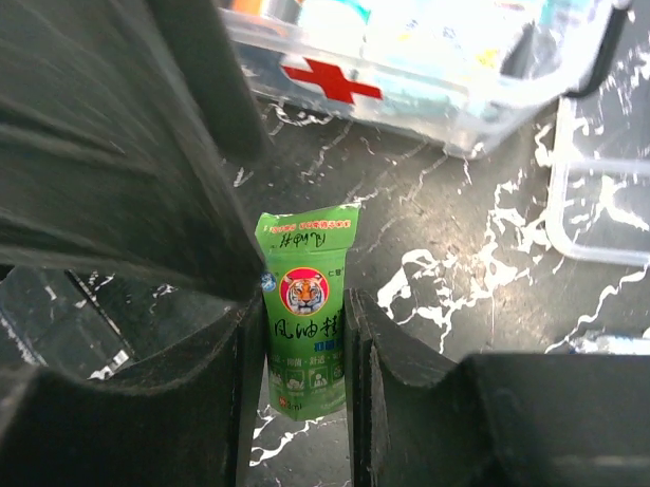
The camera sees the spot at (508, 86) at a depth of 16 centimeters.
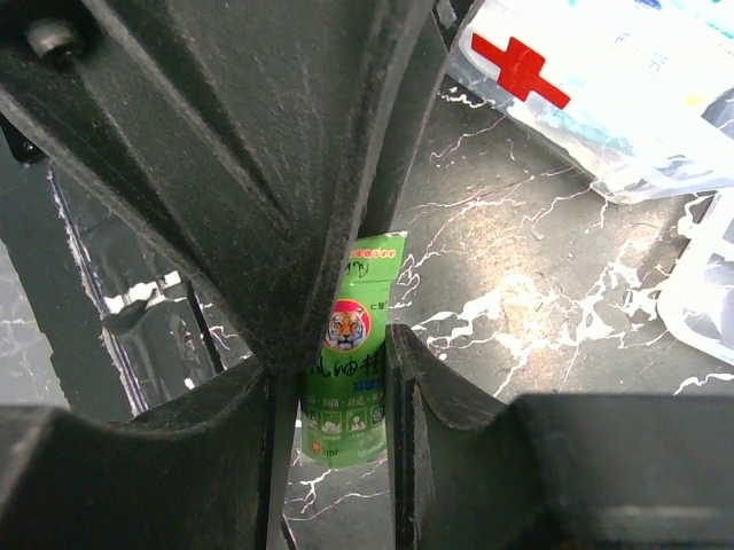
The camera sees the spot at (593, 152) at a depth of 24 centimeters.
